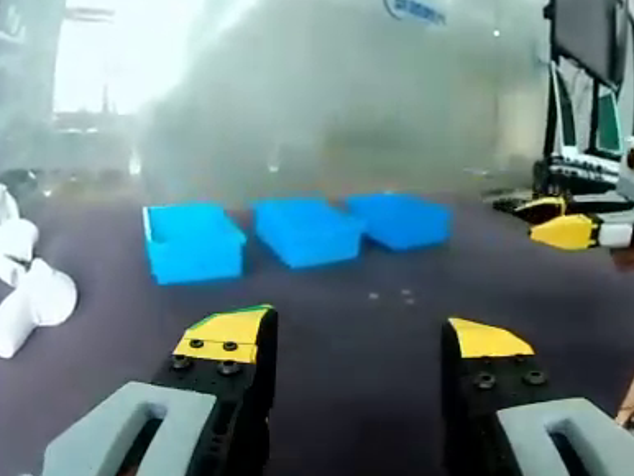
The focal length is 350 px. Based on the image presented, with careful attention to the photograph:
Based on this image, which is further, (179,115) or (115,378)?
(179,115)

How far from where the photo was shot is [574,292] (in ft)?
1.240

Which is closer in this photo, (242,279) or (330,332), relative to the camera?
(330,332)

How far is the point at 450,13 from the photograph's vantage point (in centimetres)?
82.3

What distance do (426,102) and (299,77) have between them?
1.305ft

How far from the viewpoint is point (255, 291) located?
0.400 m

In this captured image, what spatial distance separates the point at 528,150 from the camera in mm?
1224

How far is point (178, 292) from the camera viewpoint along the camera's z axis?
1.233 ft

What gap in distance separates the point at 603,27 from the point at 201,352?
50.40 inches

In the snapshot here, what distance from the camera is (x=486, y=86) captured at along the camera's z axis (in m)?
0.990

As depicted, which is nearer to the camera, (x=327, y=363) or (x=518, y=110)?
(x=327, y=363)

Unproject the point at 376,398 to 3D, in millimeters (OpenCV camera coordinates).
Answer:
(41, 125, 244)

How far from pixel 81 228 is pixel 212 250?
0.307 m

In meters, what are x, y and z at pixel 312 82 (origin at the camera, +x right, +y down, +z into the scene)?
(-0.015, -0.341, 0.715)

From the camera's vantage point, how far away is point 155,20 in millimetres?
513

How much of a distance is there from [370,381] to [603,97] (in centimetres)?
146.1

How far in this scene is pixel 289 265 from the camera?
47.5 cm

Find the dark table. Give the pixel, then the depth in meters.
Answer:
(355,312), 0.369 meters
